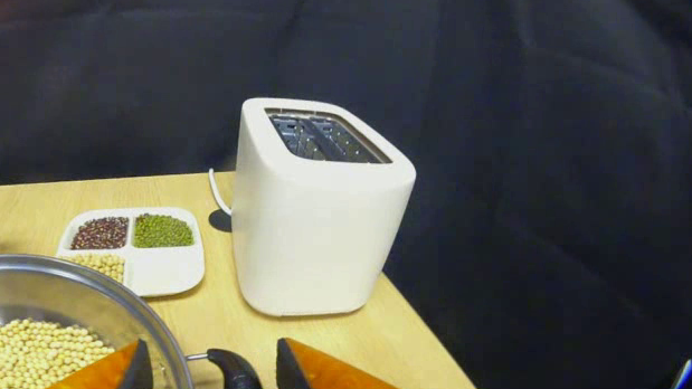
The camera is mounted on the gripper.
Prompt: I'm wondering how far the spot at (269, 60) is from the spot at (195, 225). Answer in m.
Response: roughly 0.378 metres

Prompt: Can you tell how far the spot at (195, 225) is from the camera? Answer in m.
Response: roughly 0.360 metres

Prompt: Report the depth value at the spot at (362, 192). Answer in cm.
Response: roughly 23.7 centimetres

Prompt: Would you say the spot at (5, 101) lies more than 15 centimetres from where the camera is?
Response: yes

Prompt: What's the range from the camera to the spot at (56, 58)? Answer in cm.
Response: roughly 36.5 centimetres

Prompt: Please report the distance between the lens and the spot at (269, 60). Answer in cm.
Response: roughly 58.0 centimetres

